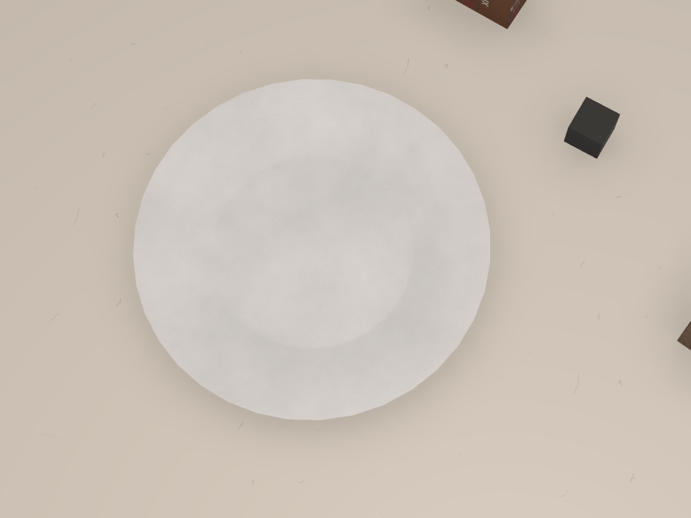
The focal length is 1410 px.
1. At what distance from the camera does the point at <462, 115> appear?
916 mm
2. How far into the scene is the plate at <312, 249>, counting from the camera?
888 mm
3. Depth to the point at <315, 360>, please.
864 mm
